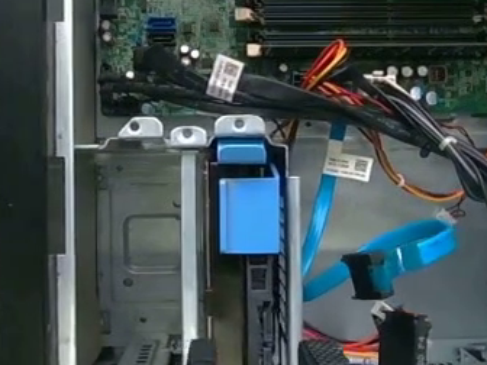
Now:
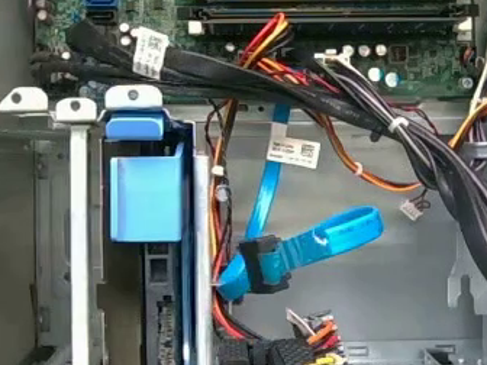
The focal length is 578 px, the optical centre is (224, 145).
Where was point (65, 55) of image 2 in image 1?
[131, 75]
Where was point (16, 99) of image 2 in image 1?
[134, 127]
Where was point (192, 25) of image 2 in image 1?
[250, 48]
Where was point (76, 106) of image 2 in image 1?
[187, 134]
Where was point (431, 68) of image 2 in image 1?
[466, 87]
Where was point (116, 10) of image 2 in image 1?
[175, 32]
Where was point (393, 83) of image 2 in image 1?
[433, 101]
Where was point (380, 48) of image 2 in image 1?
[421, 69]
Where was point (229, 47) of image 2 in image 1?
[283, 67]
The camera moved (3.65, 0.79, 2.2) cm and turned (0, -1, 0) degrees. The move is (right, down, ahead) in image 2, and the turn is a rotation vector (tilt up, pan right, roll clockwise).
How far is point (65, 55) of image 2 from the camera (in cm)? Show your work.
In image 1: (131, 75)
Lens distortion: small
Without the rotation = (131, 75) rotated by (0, 1, 0) degrees = (141, 75)
Disparity in x = 141 − 65 = 76 px
Pixels from centre = 141 − 224 = -83 px
Depth = (focal length × move right − pixels from centre × move ahead) / disparity = (578 × 3.65 − (-83) × 2.2) / 76 = (2109.7 − (-182.6)) / 76 = 2292.3 / 76 = 30.2 cm
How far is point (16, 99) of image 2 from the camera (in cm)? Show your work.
In image 1: (134, 127)
Lens distortion: small
Without the rotation = (134, 127) rotated by (0, 1, 0) degrees = (144, 127)
Disparity in x = 144 − 16 = 128 px
Pixels from centre = 144 − 224 = -80 px
Depth = (focal length × move right − pixels from centre × move ahead) / disparity = (578 × 3.65 − (-80) × 2.2) / 128 = (2109.7 − (-176)) / 128 = 2285.7 / 128 = 17.9 cm
